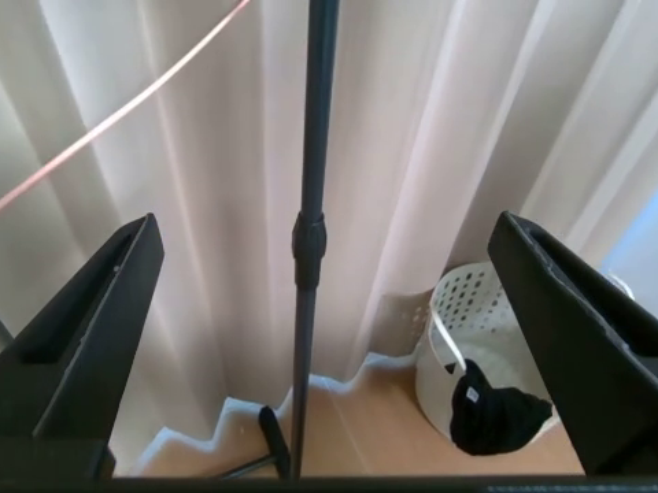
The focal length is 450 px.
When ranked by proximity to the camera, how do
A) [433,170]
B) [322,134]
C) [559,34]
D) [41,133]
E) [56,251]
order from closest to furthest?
1. [322,134]
2. [41,133]
3. [56,251]
4. [559,34]
5. [433,170]

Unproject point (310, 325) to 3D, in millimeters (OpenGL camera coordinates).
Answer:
(-24, -95, -543)

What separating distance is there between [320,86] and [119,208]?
12.89 inches

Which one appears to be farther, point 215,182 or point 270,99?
point 215,182

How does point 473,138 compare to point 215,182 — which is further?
point 473,138

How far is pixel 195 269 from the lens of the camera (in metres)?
0.768

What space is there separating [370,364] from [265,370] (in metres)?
0.406

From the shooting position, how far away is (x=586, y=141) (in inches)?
36.53

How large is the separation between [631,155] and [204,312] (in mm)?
961

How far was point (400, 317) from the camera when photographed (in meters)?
1.150

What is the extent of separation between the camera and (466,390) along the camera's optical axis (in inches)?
34.46

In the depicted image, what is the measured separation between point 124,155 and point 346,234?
0.435 metres

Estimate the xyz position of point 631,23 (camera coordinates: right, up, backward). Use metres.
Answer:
(0.466, 0.345, -0.734)

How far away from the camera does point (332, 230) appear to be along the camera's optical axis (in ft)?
2.742

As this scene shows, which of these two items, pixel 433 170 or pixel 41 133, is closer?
pixel 41 133

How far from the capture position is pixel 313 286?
19.24 inches

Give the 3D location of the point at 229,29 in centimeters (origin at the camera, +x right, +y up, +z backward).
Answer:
(-10.4, 22.7, -46.3)

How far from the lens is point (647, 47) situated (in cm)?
79.4

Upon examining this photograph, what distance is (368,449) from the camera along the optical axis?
112.3 cm

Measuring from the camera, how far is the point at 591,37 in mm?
721

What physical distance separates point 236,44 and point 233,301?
0.487 meters

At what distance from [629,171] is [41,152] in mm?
1181

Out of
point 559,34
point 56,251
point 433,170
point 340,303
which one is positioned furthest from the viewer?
point 340,303
